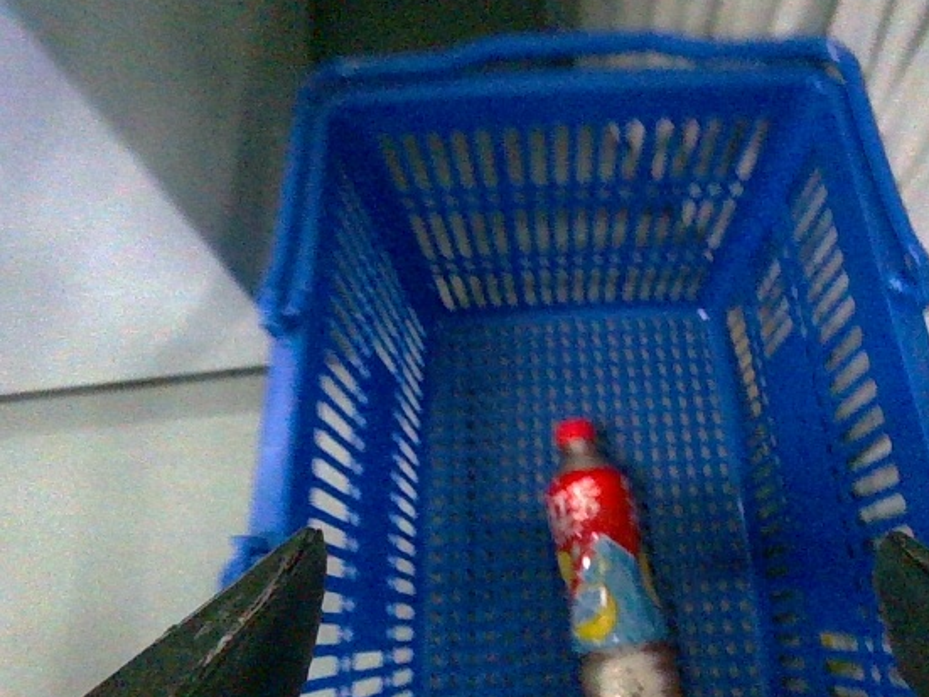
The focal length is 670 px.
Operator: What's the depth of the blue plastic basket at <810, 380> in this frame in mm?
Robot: About 417 mm
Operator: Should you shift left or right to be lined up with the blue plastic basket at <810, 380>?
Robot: Right
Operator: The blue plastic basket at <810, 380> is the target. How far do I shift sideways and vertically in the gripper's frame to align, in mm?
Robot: Right by 159 mm, down by 126 mm
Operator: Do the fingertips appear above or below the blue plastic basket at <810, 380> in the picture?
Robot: Below
